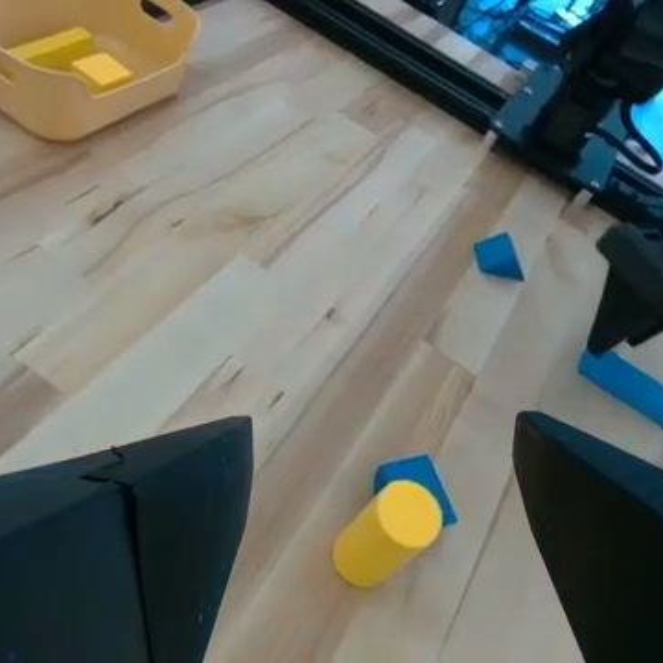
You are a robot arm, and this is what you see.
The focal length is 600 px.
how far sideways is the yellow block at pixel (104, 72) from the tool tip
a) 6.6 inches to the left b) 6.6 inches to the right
a) 6.6 inches to the left
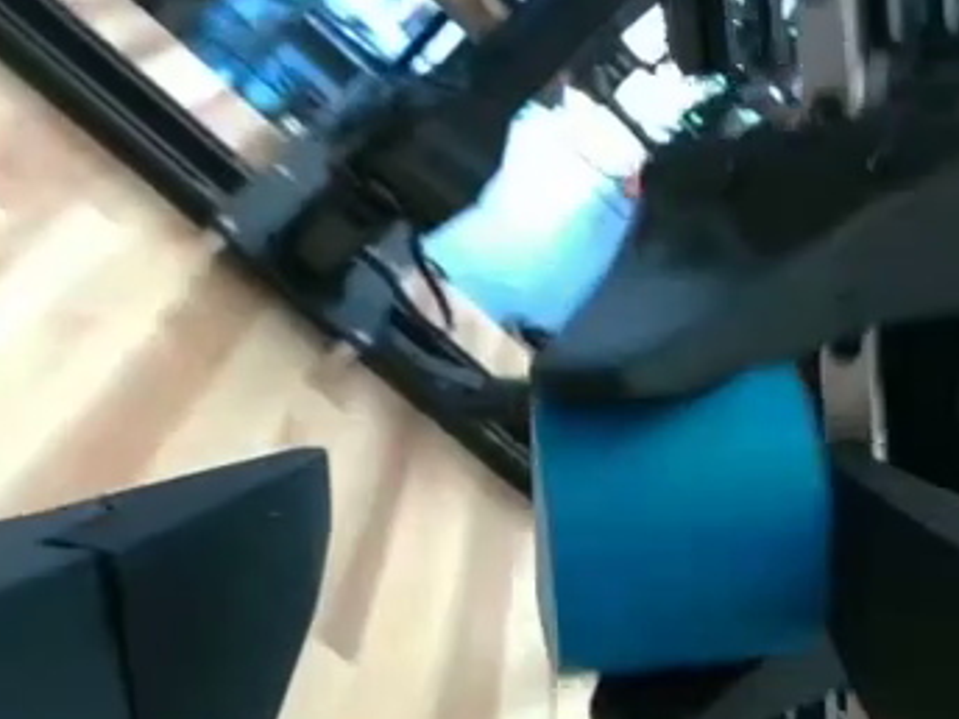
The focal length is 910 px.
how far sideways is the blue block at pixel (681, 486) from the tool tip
0.5 inches to the right
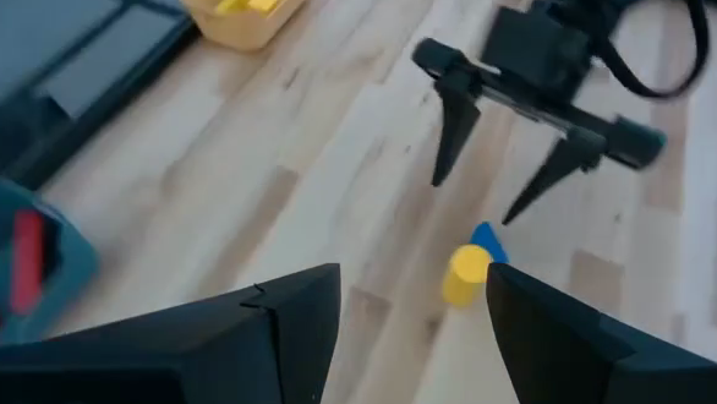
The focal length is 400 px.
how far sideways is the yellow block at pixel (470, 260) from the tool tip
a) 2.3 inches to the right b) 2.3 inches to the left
a) 2.3 inches to the right
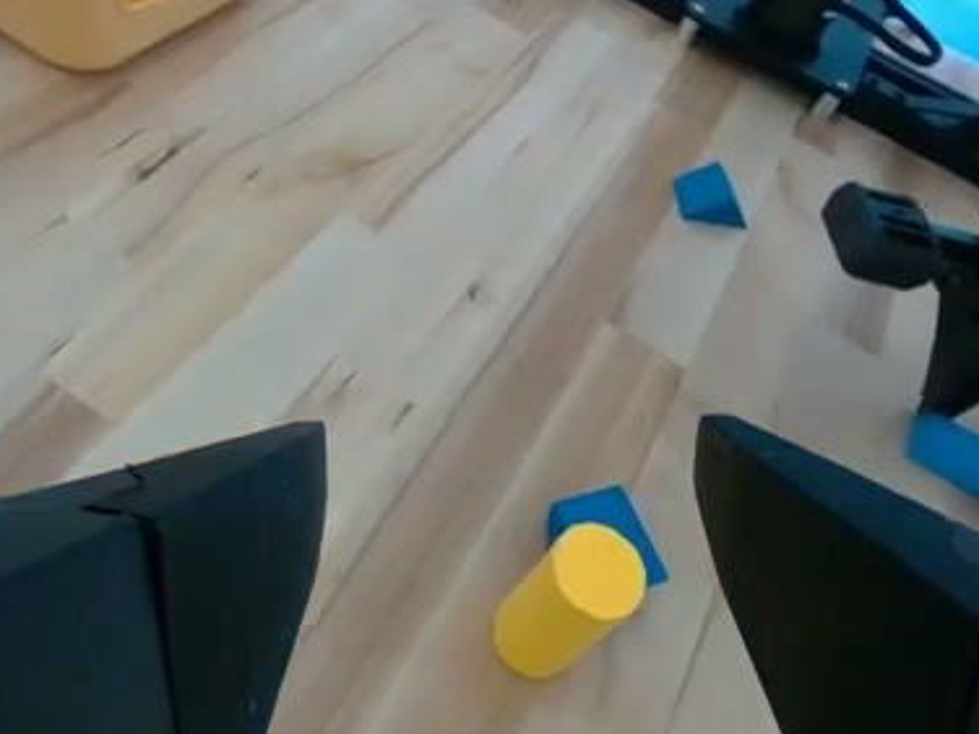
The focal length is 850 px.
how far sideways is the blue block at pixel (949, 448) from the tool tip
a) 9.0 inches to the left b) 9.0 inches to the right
b) 9.0 inches to the right
